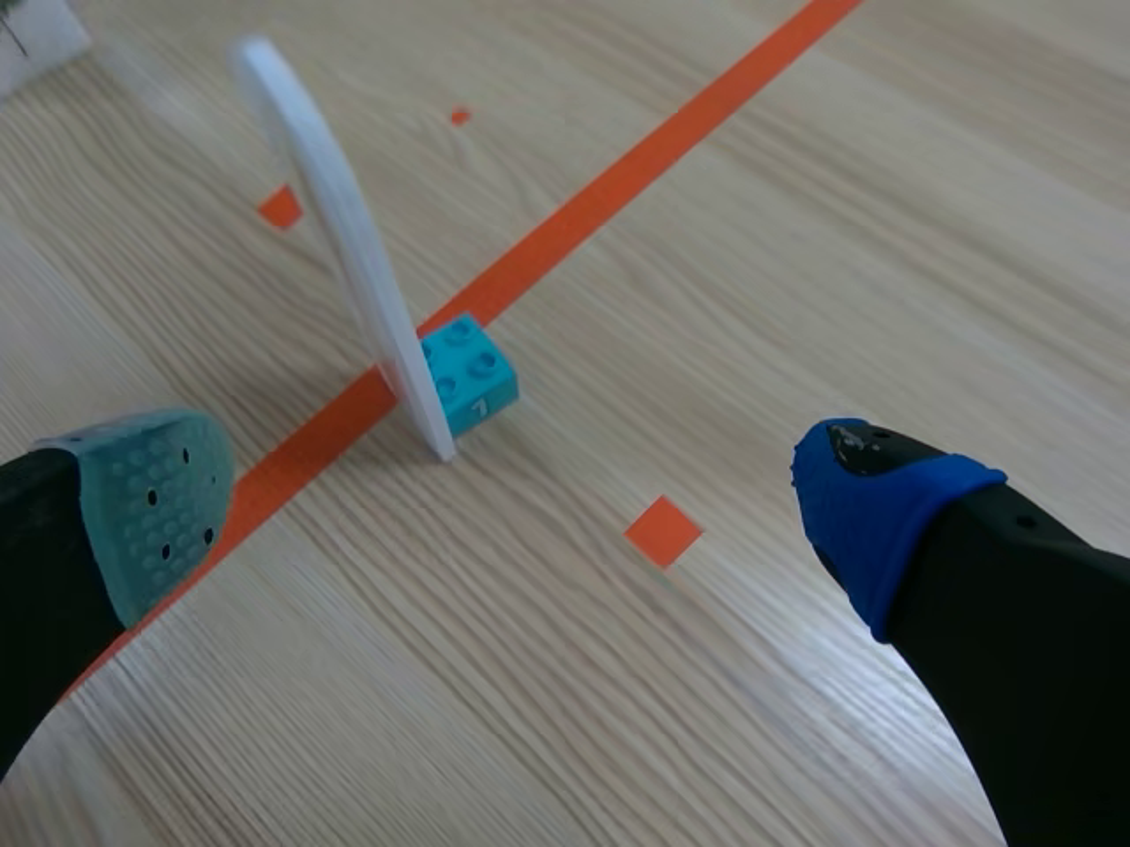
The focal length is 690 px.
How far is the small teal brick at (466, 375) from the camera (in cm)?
25.5
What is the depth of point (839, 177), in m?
0.301
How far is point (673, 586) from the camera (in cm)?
22.9
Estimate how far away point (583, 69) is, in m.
0.335
